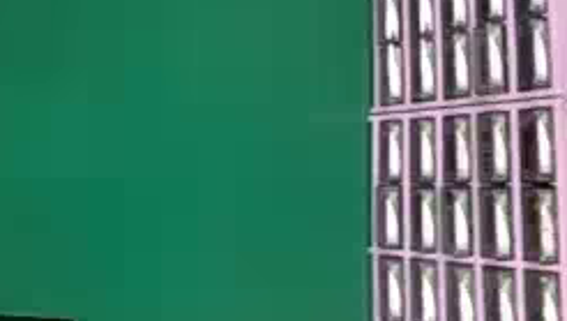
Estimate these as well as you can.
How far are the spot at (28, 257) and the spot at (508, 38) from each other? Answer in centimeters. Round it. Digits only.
47

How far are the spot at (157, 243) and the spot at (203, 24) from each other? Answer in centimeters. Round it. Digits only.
19

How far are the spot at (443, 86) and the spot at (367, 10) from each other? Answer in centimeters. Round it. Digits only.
14

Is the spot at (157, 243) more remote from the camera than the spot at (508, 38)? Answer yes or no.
no

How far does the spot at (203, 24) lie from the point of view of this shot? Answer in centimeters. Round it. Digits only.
44

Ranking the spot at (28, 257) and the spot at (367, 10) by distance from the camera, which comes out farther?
spot at (367, 10)

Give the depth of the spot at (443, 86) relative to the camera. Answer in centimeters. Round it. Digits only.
55

